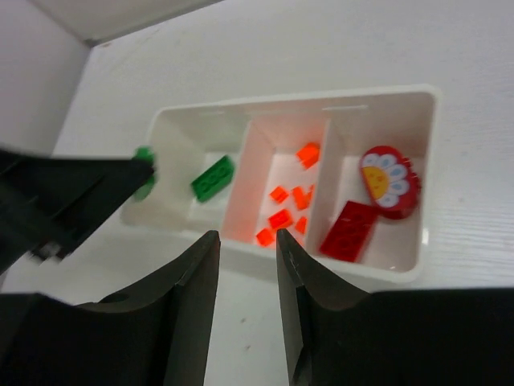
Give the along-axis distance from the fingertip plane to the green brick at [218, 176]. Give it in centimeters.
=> roughly 19.7 centimeters
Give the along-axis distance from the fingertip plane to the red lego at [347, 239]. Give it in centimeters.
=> roughly 6.8 centimeters
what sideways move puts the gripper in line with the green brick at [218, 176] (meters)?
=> 0.044 meters to the left
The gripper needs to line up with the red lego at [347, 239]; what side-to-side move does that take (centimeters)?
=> 8.3 centimeters to the right
